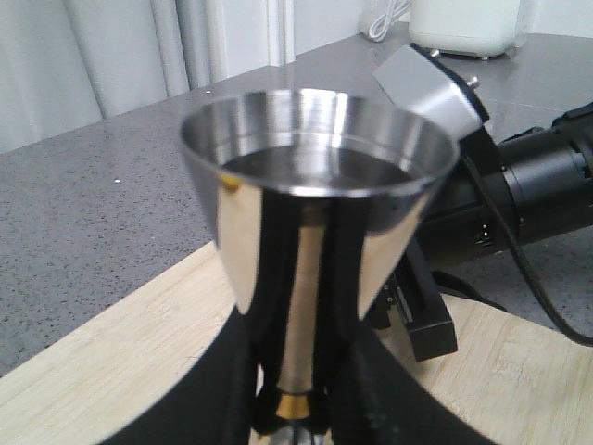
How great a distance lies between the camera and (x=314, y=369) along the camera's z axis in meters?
0.08

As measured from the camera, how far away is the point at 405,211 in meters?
0.07

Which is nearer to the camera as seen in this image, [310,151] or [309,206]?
[309,206]

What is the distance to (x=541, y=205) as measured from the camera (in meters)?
0.23

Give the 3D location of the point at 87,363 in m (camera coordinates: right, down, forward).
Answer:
(-0.108, 0.083, 0.239)

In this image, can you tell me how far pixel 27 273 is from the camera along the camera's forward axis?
0.33 metres

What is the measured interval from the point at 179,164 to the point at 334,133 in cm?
40.6

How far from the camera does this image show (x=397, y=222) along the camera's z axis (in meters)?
0.07

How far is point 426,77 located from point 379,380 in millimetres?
151

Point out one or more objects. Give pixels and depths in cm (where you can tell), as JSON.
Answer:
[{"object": "thin gold band", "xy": [294, 403]}, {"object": "polished steel jigger", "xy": [315, 250], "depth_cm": 6.7}]

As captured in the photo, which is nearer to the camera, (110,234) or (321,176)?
(321,176)

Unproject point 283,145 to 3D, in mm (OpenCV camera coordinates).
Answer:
(-3, -13, 104)

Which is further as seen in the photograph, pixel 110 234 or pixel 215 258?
pixel 110 234

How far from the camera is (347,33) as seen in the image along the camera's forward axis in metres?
1.05

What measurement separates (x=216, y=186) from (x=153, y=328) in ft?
0.71

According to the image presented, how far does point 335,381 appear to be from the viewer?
0.08 metres

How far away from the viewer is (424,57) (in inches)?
7.82

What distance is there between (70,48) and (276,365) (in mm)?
577
